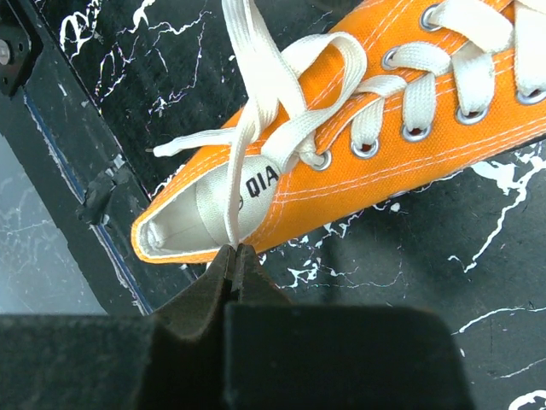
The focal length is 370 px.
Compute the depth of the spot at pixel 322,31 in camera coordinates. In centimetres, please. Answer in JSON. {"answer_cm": 18.1}
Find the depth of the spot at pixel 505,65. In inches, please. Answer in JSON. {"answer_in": 4.3}
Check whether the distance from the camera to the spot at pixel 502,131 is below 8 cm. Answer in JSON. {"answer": false}
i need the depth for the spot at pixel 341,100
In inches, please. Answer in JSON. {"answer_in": 4.9}
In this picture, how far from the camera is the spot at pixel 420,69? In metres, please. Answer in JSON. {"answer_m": 0.120}
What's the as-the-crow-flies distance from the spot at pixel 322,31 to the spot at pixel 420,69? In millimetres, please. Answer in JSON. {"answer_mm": 77}
